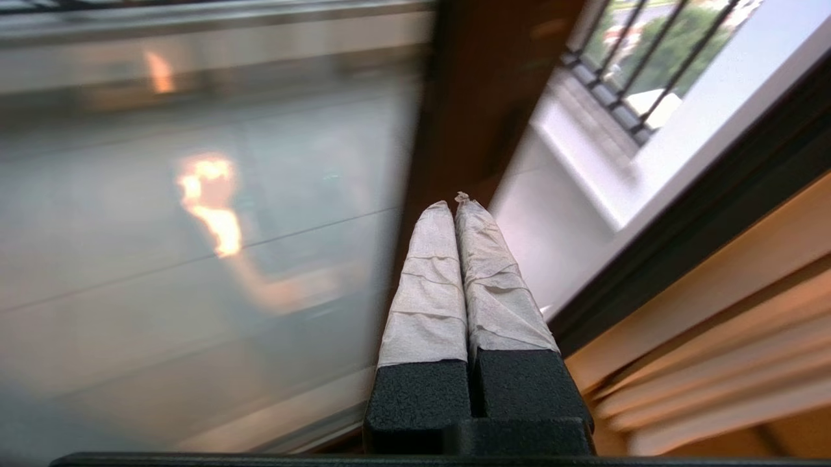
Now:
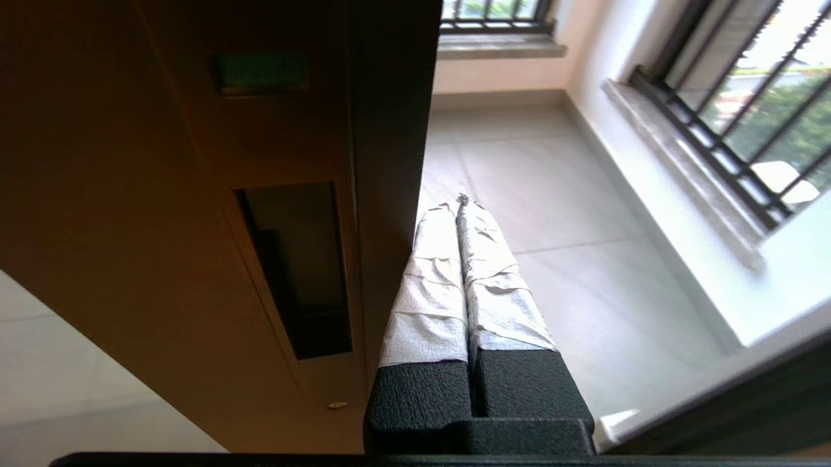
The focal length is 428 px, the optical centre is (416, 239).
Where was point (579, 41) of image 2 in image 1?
out of view
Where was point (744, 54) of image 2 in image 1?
out of view
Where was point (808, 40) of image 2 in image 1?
out of view
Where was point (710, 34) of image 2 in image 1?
out of view
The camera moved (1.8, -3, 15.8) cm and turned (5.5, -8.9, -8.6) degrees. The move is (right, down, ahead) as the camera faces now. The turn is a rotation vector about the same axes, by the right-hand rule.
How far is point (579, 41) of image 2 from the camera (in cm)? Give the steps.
Match in image 1: out of view, so can't triangulate
Estimated depth ~ 219.4 cm
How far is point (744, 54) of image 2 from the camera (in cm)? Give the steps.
Match in image 1: out of view, so can't triangulate
Estimated depth ~ 162.4 cm
